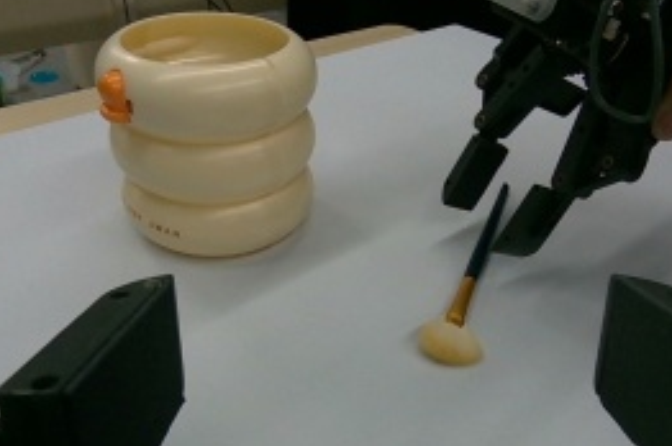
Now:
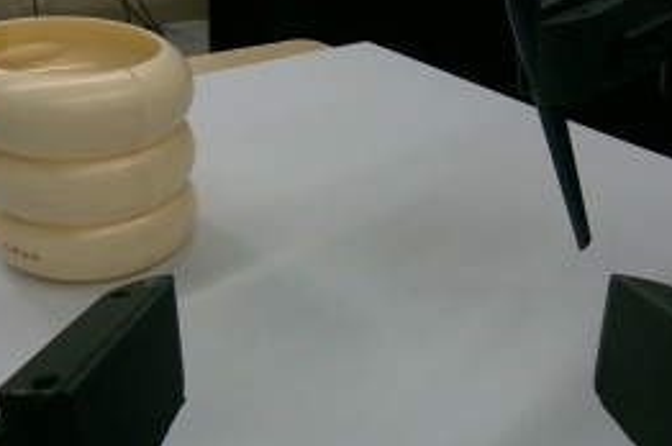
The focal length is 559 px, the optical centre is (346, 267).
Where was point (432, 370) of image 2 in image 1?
[548, 344]
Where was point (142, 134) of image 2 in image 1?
[275, 118]
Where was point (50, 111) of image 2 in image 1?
[198, 99]
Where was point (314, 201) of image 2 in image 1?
[418, 182]
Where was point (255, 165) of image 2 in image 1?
[358, 148]
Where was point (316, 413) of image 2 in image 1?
[439, 382]
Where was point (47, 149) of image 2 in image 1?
[194, 134]
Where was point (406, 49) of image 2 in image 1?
[487, 31]
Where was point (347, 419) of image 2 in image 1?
[469, 387]
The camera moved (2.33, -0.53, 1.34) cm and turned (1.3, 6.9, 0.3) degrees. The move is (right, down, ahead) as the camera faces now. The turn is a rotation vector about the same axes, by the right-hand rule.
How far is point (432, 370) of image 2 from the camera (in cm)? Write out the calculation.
Same point in image 1: (548, 344)
Lens distortion: small
Without the rotation = (548, 344) rotated by (-1.3, -6.9, -0.3) degrees = (476, 353)
Shift in x = 476 − 432 = 44 px
Pixels from centre = 476 − 346 = 130 px
Depth = (focal length × move right − pixels from centre × move ahead) ÷ shift = (559 × 2.33 − 130 × 1.34) ÷ 44 = (1302.47 − 174.2) ÷ 44 = 1128.27 ÷ 44 = 25.6 cm
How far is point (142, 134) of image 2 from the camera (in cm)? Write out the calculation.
Same point in image 1: (275, 118)
Lens distortion: small
Without the rotation = (275, 118) rotated by (-1.3, -6.9, -0.3) degrees = (205, 129)
Shift in x = 205 − 142 = 63 px
Pixels from centre = 205 − 346 = -141 px
Depth = (focal length × move right − pixels from centre × move ahead) ÷ shift = (559 × 2.33 − (-141) × 1.34) ÷ 63 = (1302.47 − (-188.94)) ÷ 63 = 1491.41 ÷ 63 = 23.7 cm
